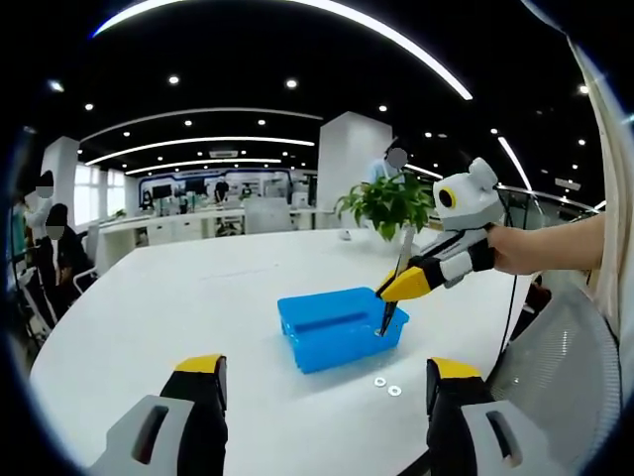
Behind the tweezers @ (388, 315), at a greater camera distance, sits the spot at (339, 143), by 2.888 meters.
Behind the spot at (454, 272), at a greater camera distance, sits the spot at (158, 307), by 0.150 meters.
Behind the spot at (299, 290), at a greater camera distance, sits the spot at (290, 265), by 0.169 meters.
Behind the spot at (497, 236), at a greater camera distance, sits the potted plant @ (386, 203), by 0.527 meters.
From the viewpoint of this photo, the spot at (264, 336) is 0.303 meters away.
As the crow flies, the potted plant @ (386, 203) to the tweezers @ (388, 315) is 0.569 meters.
